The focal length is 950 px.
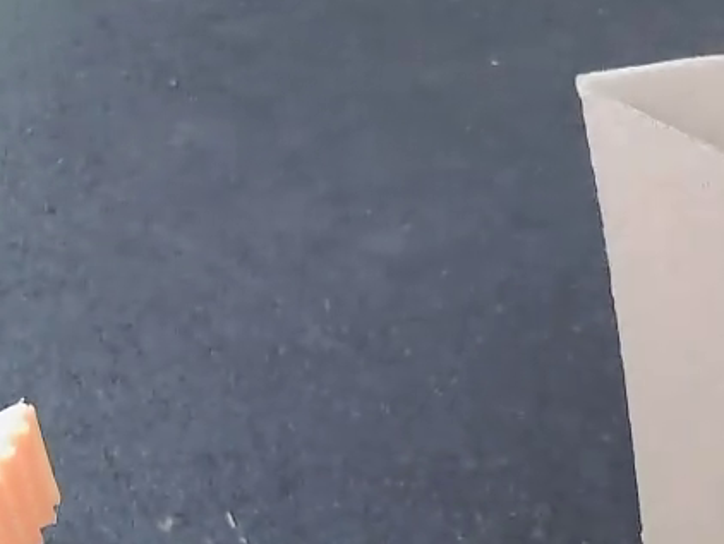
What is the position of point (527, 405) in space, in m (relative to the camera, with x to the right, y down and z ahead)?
(0.051, 0.041, 0.288)

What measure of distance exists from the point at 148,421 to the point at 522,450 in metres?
0.116

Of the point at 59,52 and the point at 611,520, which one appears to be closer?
the point at 611,520

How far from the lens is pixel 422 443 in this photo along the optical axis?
0.932 ft

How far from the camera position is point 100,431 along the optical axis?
28.7 centimetres

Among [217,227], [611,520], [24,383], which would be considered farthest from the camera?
[217,227]

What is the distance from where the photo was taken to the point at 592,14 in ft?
1.176

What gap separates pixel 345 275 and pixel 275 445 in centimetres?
6.1

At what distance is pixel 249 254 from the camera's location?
1.028 ft

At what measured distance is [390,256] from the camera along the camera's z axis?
0.312m

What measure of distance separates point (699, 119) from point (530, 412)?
0.156 m

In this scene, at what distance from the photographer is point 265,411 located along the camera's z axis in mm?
290

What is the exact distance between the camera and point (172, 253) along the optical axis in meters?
0.314

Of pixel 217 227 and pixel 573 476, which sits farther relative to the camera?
pixel 217 227

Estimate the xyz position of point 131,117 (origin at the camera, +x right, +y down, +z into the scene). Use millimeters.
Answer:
(-86, -57, 340)

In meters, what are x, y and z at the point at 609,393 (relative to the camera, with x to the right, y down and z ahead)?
(0.078, 0.038, 0.289)

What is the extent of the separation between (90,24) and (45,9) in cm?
2.6

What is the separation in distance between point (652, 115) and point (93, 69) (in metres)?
0.259

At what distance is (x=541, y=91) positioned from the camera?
1.119 ft

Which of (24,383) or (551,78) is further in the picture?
(551,78)

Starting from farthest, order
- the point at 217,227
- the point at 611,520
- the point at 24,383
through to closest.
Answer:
the point at 217,227
the point at 24,383
the point at 611,520

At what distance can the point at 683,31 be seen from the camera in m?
0.355

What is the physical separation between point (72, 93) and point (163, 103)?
3.9 cm
